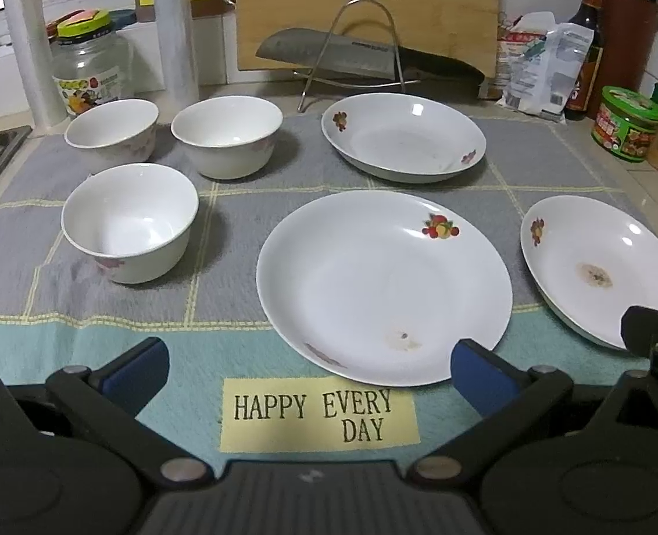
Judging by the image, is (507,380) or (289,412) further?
(289,412)

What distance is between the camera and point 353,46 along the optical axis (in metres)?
0.497

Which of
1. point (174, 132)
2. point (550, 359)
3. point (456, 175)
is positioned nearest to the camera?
point (550, 359)

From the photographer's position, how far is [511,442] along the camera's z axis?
69 millimetres

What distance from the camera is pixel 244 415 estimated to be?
0.260 metres

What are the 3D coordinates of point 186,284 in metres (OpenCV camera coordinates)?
(-0.117, 0.015, 0.344)

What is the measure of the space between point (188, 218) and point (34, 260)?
0.182 metres

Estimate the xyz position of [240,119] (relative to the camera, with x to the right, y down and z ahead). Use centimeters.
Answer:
(-9.8, -16.4, 45.7)

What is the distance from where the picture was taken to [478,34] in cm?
50.7

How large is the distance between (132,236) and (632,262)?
467 mm

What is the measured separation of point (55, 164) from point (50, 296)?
233 mm

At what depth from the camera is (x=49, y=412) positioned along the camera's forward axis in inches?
3.14

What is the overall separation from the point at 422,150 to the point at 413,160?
0.076 feet

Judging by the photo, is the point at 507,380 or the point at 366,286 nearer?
the point at 507,380

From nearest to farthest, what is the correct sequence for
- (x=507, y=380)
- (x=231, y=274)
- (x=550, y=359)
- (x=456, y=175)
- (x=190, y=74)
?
(x=507, y=380) < (x=550, y=359) < (x=231, y=274) < (x=456, y=175) < (x=190, y=74)

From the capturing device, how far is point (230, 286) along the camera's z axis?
1.126 ft

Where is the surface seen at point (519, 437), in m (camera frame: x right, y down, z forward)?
(0.035, 0.032, 0.071)

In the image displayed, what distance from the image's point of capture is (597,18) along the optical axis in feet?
1.517

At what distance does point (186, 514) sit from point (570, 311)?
0.337 m

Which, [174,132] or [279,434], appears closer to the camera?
[279,434]

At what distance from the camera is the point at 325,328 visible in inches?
11.94

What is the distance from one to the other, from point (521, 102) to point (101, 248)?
0.576m

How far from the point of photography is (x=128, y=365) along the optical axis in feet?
0.367
